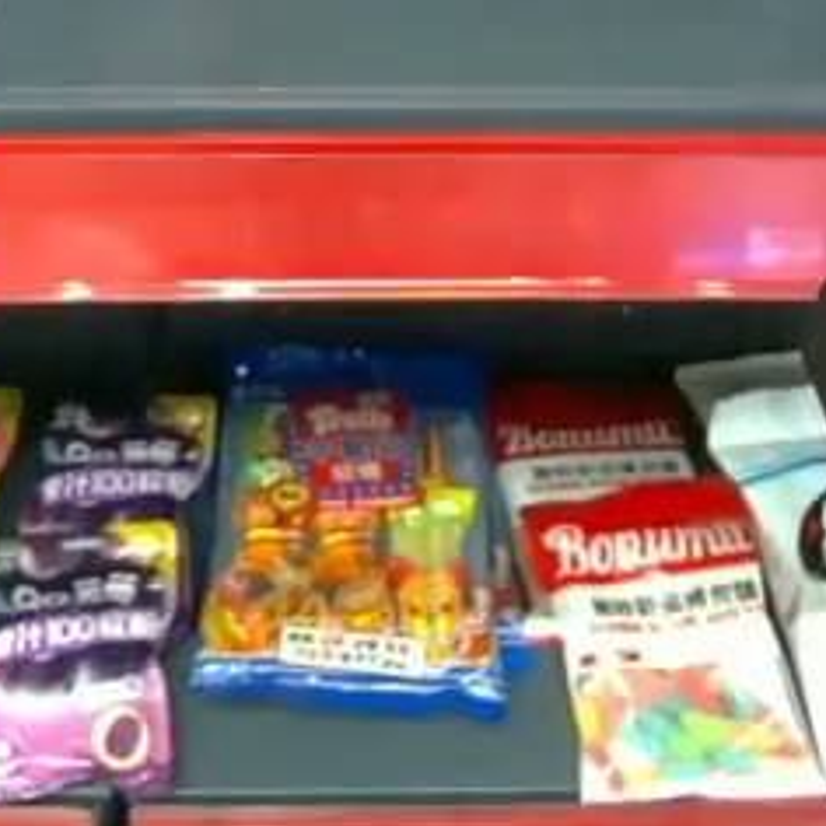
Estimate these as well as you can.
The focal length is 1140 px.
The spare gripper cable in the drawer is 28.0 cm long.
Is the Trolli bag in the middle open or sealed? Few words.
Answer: Sealed
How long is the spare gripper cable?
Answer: The spare gripper cable is 28.0 cm long.
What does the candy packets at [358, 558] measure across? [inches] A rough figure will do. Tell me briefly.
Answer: In reality, the candy packets at [358, 558] is 6 in wide.
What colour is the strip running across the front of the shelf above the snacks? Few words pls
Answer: Bright red
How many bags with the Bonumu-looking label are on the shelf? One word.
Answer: Two
